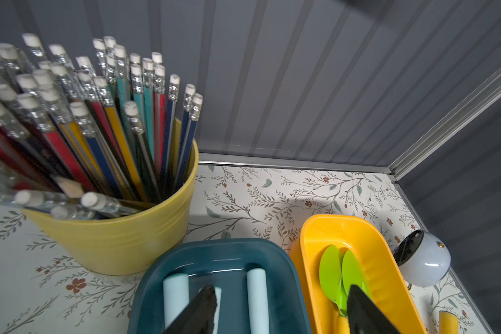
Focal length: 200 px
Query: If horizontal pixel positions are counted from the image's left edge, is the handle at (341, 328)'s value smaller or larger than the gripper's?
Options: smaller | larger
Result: larger
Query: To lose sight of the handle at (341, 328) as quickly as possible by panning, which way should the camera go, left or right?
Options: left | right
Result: left
